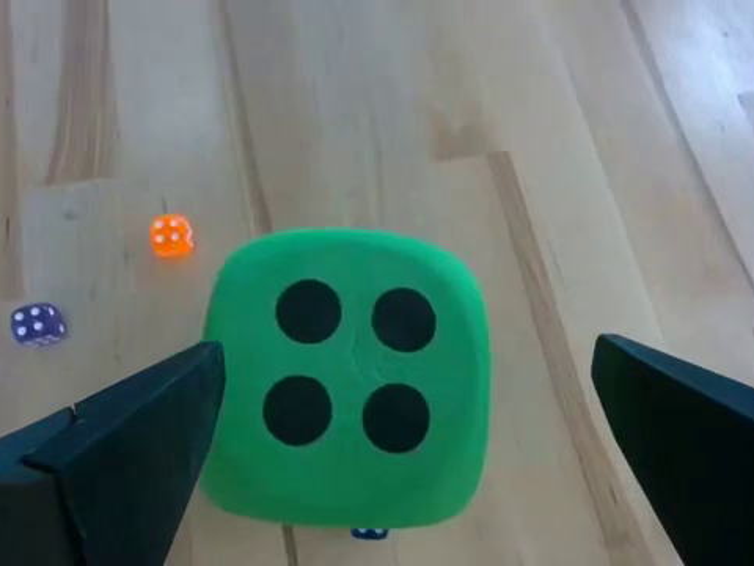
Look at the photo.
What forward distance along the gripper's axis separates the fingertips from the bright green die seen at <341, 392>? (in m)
About 0.016 metres.

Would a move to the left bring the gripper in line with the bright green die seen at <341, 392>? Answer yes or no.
Yes

